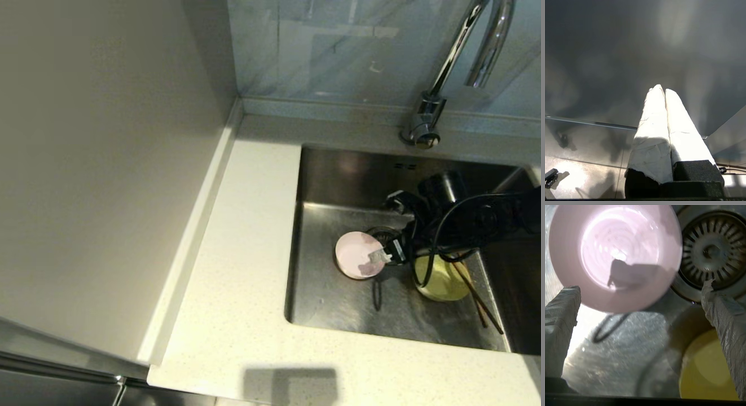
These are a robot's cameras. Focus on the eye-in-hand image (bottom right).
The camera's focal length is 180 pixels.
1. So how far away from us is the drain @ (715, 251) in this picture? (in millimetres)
Looks like 204 mm.
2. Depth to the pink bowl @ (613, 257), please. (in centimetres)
I'd estimate 19.4 cm.
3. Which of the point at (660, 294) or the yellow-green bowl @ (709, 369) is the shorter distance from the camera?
The point at (660, 294), it seems.
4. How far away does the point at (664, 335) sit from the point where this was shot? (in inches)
Estimated at 9.2 in.
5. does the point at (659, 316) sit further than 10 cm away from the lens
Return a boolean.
True
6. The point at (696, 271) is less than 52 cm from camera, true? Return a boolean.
True
